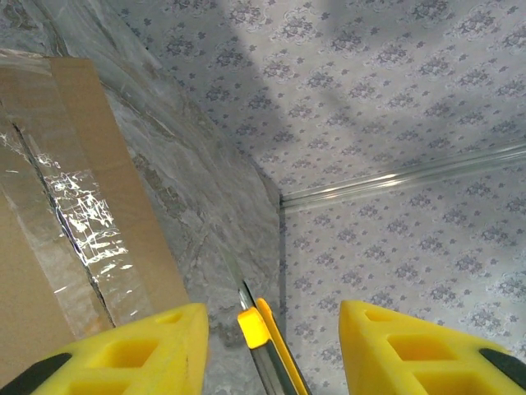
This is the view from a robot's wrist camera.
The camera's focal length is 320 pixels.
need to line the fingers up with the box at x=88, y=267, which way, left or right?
Left
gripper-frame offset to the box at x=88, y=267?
Left: 0.101 metres, down: 0.039 metres and forward: 0.073 metres
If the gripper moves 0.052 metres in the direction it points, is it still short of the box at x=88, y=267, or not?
Yep
